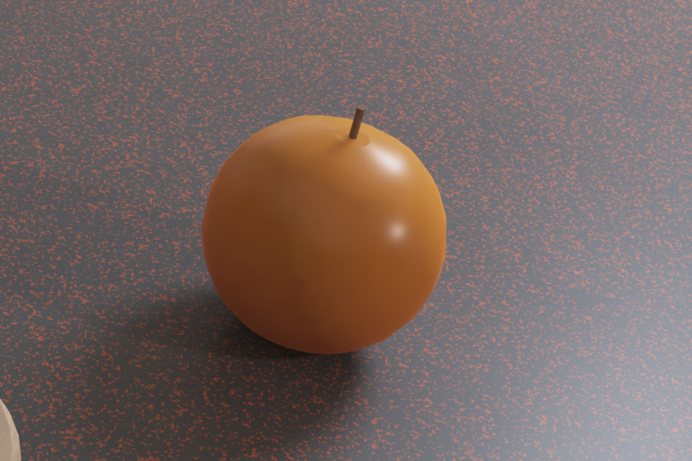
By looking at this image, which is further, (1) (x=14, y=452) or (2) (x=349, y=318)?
(2) (x=349, y=318)

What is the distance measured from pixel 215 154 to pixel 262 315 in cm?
13.3

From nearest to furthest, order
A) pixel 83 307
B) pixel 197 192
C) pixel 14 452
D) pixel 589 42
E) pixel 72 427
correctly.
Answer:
pixel 14 452
pixel 72 427
pixel 83 307
pixel 197 192
pixel 589 42

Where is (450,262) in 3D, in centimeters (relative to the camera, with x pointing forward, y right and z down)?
(66.6, 3.6, 1.1)

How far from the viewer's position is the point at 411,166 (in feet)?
1.896

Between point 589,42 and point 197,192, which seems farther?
point 589,42

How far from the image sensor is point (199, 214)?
651 mm

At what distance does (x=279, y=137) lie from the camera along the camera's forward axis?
0.574m

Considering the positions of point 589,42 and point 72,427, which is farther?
point 589,42

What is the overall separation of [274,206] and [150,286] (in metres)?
0.068

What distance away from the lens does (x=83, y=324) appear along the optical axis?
0.579 m

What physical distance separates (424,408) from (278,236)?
0.075 m

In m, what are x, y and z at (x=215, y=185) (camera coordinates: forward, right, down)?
(0.582, -0.039, -0.014)

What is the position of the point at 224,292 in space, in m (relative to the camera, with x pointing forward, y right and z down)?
(0.578, -0.036, 0.019)

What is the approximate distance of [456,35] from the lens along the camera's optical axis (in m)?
0.833

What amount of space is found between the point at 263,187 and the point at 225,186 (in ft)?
0.054

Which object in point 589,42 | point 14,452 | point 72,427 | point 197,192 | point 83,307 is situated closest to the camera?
point 14,452

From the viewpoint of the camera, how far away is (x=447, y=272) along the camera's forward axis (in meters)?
0.660

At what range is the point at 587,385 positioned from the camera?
62.2 centimetres

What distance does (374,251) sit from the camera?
21.96 inches

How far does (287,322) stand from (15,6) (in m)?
0.242

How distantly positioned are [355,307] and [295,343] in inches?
0.97

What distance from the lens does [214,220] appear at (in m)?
0.573
